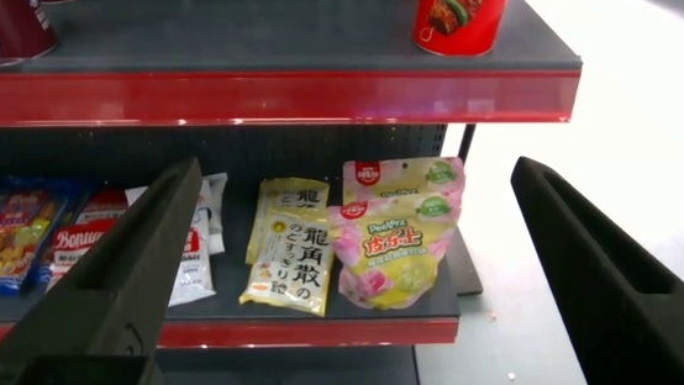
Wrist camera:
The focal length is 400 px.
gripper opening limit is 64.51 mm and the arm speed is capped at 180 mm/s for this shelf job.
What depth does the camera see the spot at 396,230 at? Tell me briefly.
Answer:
It's 54.6 cm away.
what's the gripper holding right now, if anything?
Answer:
nothing
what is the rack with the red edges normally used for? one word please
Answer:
storage
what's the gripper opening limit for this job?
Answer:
the gripper opening limit is 64.51 mm.
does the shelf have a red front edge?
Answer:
yes, the shelf's front edge is red.
